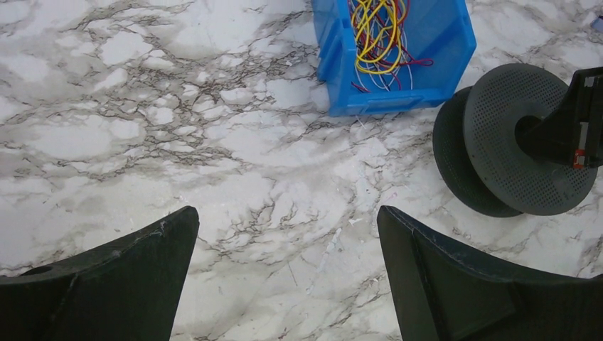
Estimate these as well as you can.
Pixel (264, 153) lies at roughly 38.2 cm from the camera.
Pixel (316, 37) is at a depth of 42.1 cm.
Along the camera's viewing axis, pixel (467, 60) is 34.3 cm out.
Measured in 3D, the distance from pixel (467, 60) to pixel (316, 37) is 19.4 cm.
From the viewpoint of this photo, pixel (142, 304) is 9.6 cm away.
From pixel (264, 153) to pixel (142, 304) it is 29.3 cm.
